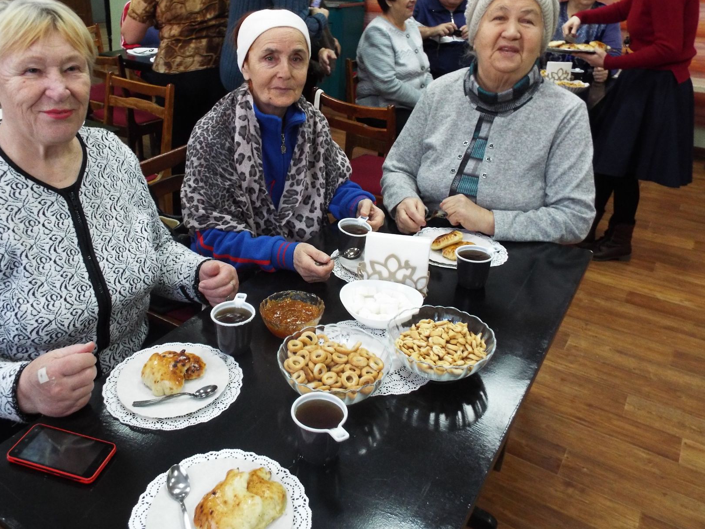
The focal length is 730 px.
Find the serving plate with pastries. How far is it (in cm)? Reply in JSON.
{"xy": [170, 379], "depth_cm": 119.3}
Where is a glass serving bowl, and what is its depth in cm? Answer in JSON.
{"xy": [347, 341], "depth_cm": 131.8}
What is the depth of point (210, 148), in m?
1.734
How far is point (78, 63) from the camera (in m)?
1.430
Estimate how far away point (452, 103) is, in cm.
192.8
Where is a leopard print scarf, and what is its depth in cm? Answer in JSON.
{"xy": [243, 179], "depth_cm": 175.6}
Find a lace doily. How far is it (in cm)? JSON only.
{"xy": [179, 420], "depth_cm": 115.7}
